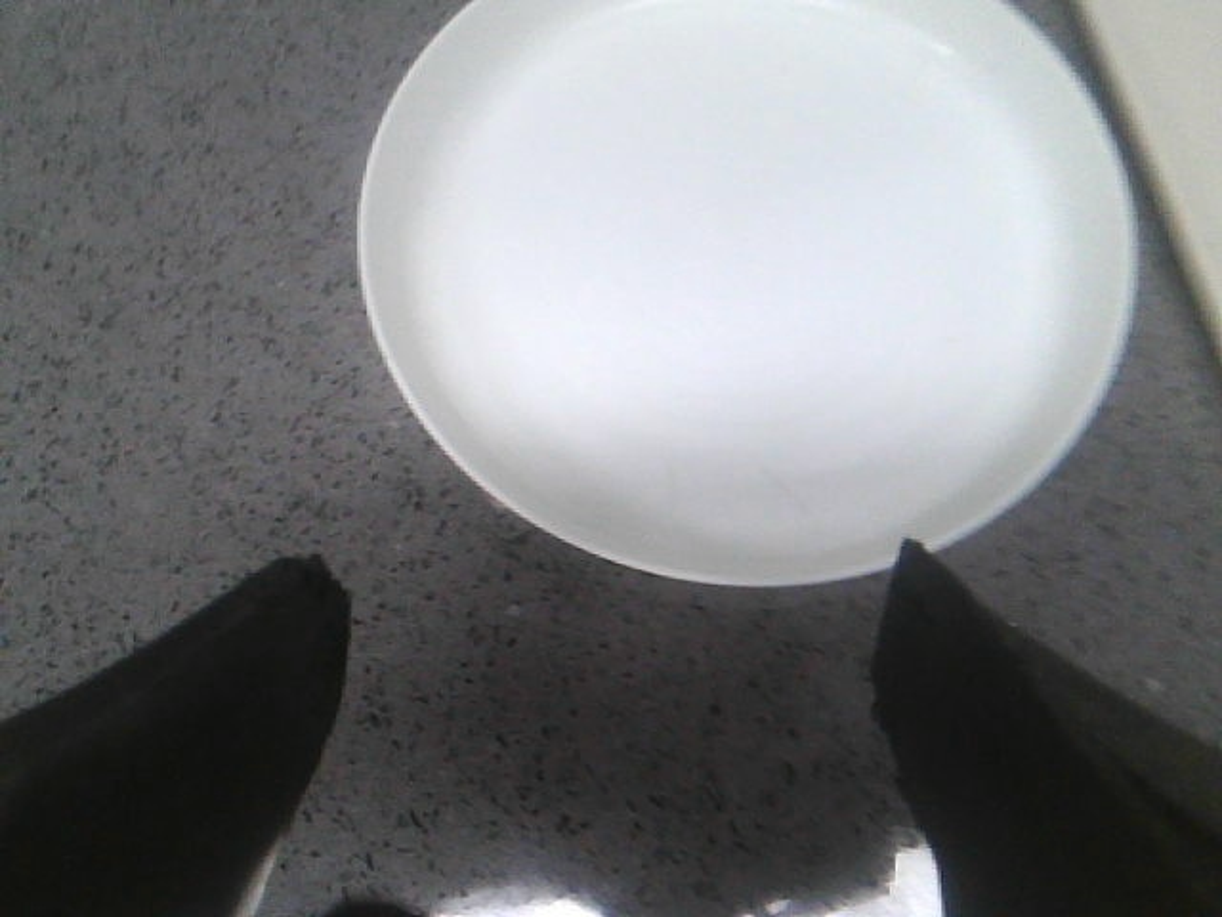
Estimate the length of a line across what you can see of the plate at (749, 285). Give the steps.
Physical size ≈ 18.7 cm
Edges: (365, 292), (1131, 292)
Size in the image = 1131 − 365 = 766 px
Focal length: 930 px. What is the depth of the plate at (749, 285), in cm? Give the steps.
Distance from the camera = focal length × physical size ÷ size in the image = 930 × 18.7 ÷ 766 = 22.7 cm
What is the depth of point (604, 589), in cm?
22.0
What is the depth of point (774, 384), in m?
0.235
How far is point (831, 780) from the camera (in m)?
0.202
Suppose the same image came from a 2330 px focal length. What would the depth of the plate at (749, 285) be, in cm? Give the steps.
Distance from the camera = focal length × physical size ÷ size in the image = 2330 × 18.7 ÷ 766 = 56.9 cm
